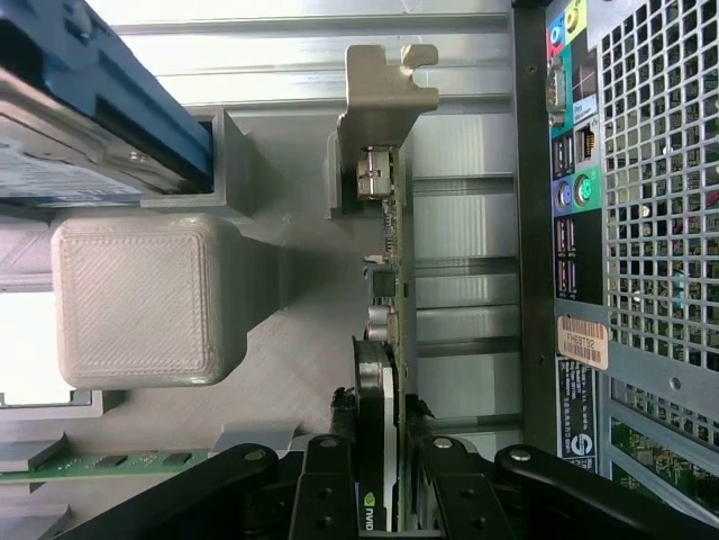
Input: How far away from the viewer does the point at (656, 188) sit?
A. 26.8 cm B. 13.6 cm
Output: B
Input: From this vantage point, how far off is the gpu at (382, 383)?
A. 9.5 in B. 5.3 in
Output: B
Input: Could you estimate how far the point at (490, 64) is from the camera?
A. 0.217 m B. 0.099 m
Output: A
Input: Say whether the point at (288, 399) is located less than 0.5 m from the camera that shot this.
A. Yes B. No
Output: A
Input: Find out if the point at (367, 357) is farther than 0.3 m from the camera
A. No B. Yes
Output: A
